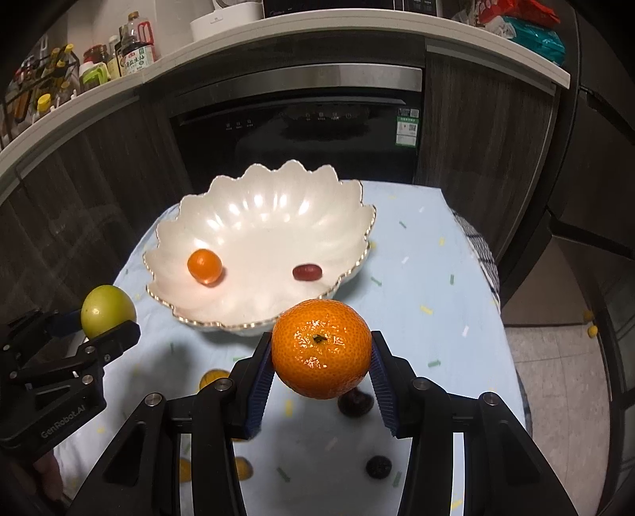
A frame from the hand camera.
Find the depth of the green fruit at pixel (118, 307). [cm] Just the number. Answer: 12.4
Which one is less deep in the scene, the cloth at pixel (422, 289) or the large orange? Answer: large orange
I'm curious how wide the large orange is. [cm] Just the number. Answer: 4.2
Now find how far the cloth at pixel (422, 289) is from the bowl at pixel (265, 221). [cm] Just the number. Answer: 24.0
